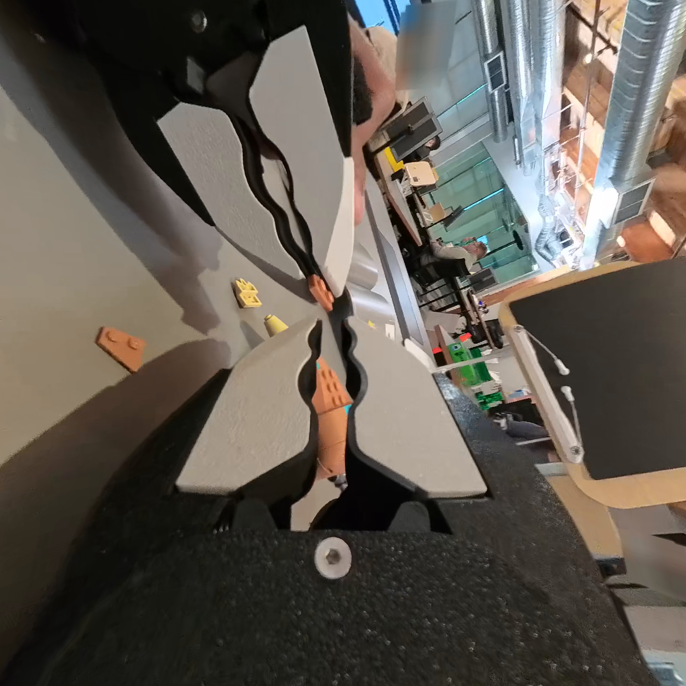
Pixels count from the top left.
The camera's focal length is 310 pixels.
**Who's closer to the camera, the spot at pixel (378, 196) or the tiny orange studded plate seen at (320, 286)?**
The tiny orange studded plate seen at (320, 286).

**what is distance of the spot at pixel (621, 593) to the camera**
3.846 m.

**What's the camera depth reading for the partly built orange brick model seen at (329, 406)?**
0.169 m.

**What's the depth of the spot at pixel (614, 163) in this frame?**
3.373 m.

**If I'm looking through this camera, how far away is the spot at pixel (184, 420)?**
0.077 m.

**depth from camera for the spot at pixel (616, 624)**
0.049 m.

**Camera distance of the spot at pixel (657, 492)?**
0.413 m.

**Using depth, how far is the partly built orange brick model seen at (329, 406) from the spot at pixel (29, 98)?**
0.194 m.

